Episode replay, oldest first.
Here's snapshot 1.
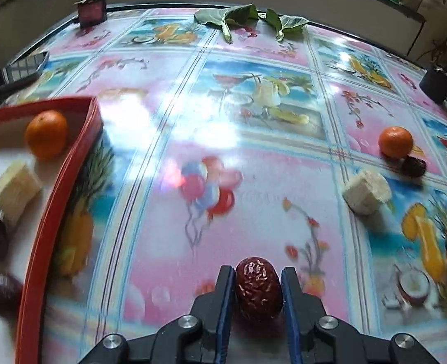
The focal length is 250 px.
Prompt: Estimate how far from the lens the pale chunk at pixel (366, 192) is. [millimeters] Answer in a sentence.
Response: The distance between the lens and the pale chunk at pixel (366, 192) is 147mm.

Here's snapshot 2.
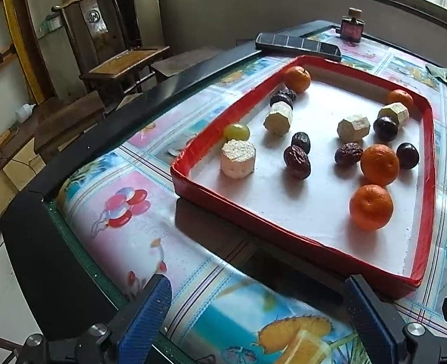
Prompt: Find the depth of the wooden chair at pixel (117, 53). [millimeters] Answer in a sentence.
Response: From the lens, the wooden chair at pixel (117, 53) is about 1429mm away.

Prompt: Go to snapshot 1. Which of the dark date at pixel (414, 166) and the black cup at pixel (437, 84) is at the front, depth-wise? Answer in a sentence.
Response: Between the dark date at pixel (414, 166) and the black cup at pixel (437, 84), the one that comes first in depth is the dark date.

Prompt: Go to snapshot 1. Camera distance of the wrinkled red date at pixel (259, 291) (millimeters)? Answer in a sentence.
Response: By my estimate, the wrinkled red date at pixel (259, 291) is 102mm from the camera.

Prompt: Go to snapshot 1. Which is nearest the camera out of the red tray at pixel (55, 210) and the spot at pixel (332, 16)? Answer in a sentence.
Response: Between the red tray at pixel (55, 210) and the spot at pixel (332, 16), the one closer to the camera is the red tray at pixel (55, 210).

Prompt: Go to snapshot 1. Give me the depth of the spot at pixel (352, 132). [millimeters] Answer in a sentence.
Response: The spot at pixel (352, 132) lies at roughly 214mm from the camera.

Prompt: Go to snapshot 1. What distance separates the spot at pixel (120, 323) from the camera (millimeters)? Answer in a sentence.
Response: From where the picture was taken, the spot at pixel (120, 323) is about 107mm away.

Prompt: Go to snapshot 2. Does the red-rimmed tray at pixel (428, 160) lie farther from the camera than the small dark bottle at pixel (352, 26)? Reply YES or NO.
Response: NO

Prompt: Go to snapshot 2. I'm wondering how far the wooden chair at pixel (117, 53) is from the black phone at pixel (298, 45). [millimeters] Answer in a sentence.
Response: A straight line from the black phone at pixel (298, 45) to the wooden chair at pixel (117, 53) would be 1445mm long.

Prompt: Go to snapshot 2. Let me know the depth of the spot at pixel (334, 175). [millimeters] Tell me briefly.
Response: The depth at the spot at pixel (334, 175) is 212mm.

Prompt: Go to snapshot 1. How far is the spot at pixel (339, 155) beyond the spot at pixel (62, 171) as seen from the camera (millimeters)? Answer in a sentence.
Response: Along the optical axis, the spot at pixel (339, 155) is offset behind the spot at pixel (62, 171) by 66mm.

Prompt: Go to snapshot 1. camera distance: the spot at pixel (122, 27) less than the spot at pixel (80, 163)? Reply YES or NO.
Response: NO

